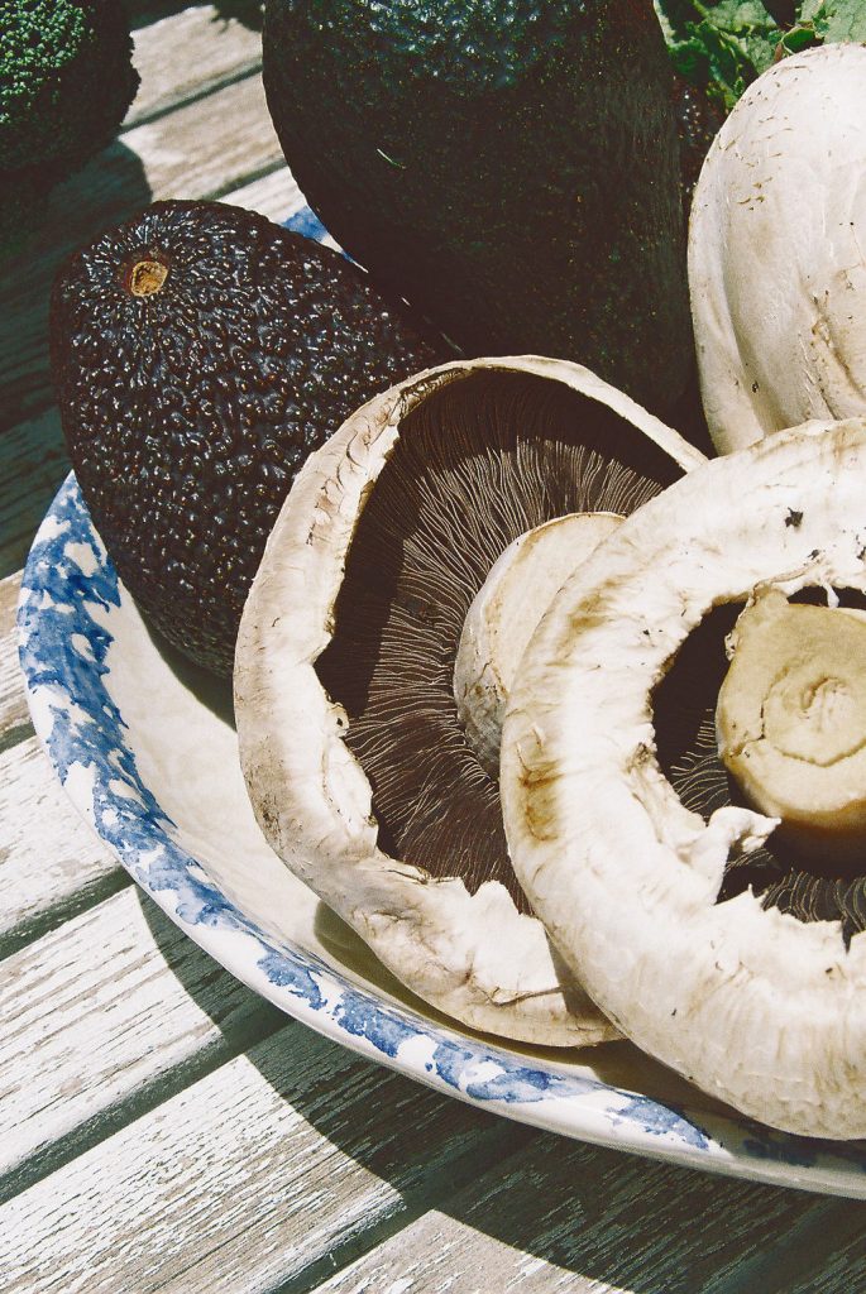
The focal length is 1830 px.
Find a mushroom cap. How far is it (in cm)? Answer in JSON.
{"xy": [333, 782], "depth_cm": 26.2}
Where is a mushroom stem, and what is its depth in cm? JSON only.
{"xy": [515, 622], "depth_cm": 27.5}
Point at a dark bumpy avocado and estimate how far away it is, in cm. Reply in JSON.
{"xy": [210, 396], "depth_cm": 29.9}
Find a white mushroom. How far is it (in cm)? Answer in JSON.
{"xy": [396, 652], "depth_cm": 29.1}
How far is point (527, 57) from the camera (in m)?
0.295
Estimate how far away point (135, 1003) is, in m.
0.317
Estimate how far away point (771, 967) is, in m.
0.227
